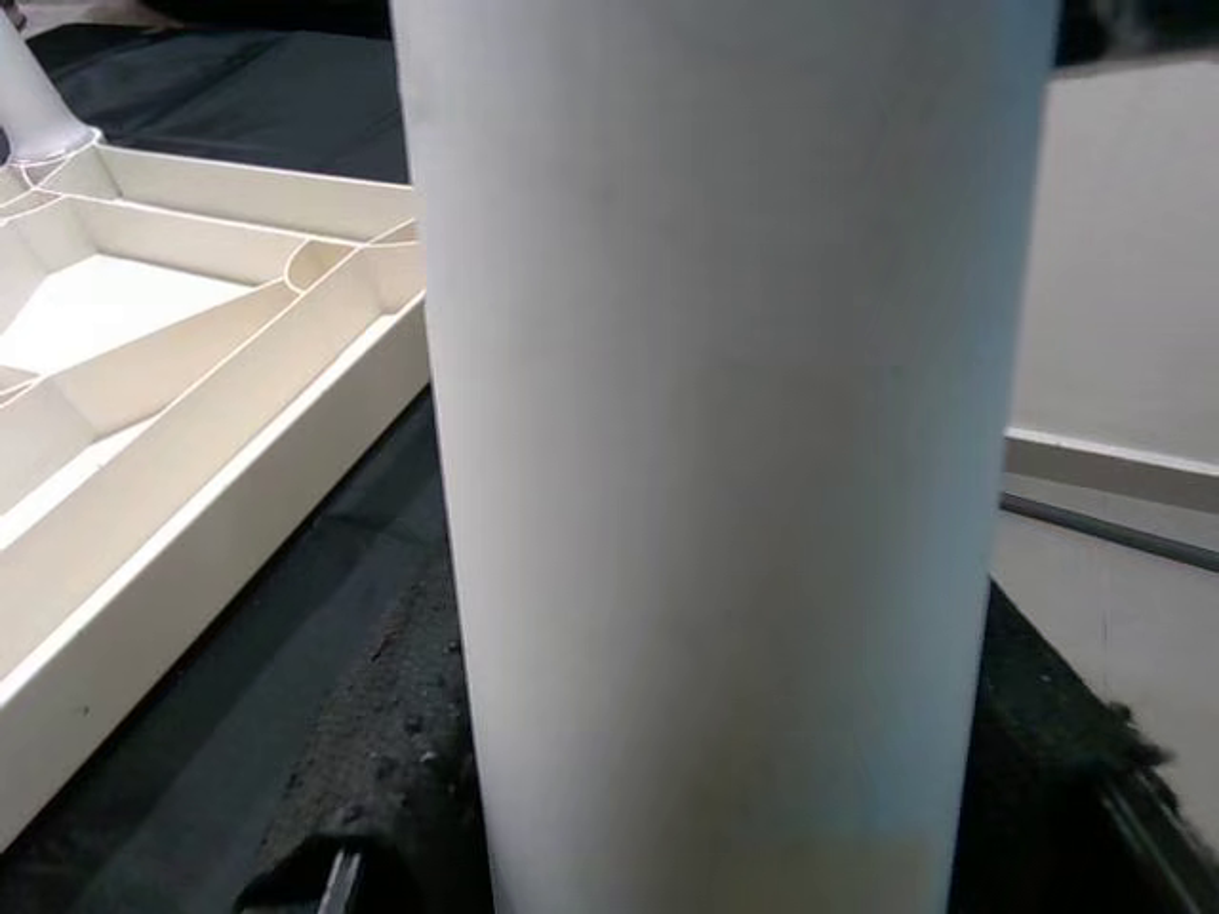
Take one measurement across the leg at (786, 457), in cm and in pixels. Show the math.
Actual span ≈ 4.3 cm
Edges: (440, 457), (1000, 457)
Span in pixels = 1000 − 440 = 560 px
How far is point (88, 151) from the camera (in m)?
0.393
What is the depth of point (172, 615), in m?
0.207
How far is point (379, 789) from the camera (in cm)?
5.6
